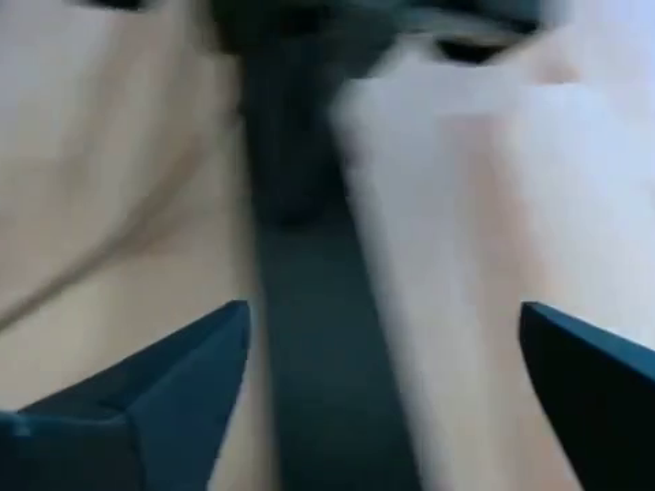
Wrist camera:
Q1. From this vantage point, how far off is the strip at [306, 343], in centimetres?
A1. Roughly 20.2cm

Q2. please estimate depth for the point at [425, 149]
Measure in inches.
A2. Roughly 9.7in

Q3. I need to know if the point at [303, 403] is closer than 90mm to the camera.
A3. No

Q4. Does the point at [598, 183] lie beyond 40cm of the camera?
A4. No

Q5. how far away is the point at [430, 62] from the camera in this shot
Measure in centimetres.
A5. Roughly 27.5cm

